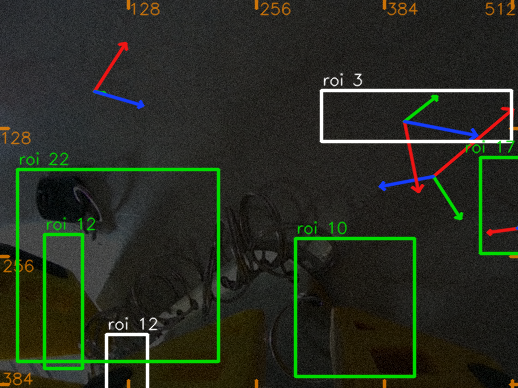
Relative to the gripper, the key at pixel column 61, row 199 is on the left.
